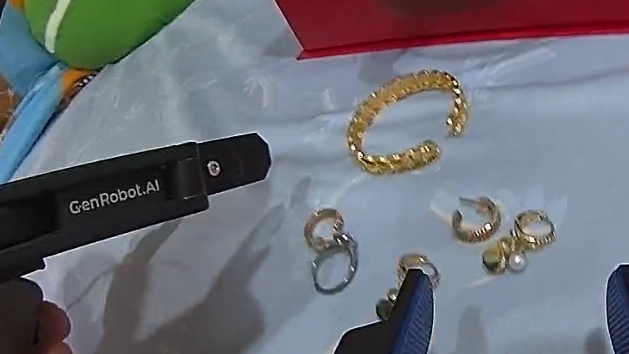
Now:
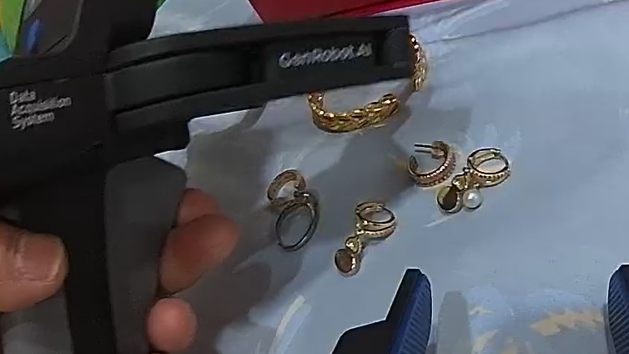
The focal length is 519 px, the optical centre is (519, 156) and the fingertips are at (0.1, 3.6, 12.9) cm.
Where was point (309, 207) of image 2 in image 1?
[348, 250]
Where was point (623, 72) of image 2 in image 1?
out of view
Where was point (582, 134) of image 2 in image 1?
[626, 205]
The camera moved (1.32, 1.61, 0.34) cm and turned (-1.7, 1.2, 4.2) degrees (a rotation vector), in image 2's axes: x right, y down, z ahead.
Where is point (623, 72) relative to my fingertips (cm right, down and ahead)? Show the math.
Match in image 1: out of view, so can't triangulate
Estimated depth: about 18.4 cm
Right of the camera = (x - centre x) * depth / focal length = (623 - 519) * 18.4 / 519 = 3.7 cm
Down from the camera = (y - centre y) * depth / focal length = (72 - 156) * 18.4 / 519 = -3.0 cm
From the fingertips = (right, down, depth) - fingertips = (3.7, -3.0, 18.4) - (0.1, 3.6, 12.9) = (3.6, -6.6, 5.5) cm
Would the fingertips close on that exact spot? no
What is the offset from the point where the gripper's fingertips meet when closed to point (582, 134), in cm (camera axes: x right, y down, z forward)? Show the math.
Match in image 1: (626, 205)
Lens distortion: small
Corrected for the turn = (626, 205) rotated by (1.7, -1.2, -4.2) degrees = (617, 182)
Disparity in y = 182 - 134 = 48 px
Pixels from centre = 182 - 156 = 26 px
Depth = (focal length * move down - pixels from centre * move ahead) / disparity = (519 * 1.61 - 26 * 0.34) / 48 = (835.59 - 8.84) / 48 = 826.75 / 48 = 17.2 cm
Right of the camera = (x - centre x) * depth / focal length = (582 - 519) * 17.2 / 519 = 2.1 cm
Down from the camera = (y - centre y) * depth / focal length = (134 - 156) * 17.2 / 519 = -0.7 cm
From the fingertips = (right, down, depth) - fingertips = (2.1, -0.7, 17.2) - (0.1, 3.6, 12.9) = (2.0, -4.3, 4.3) cm
Would the fingertips close on that exact spot? no
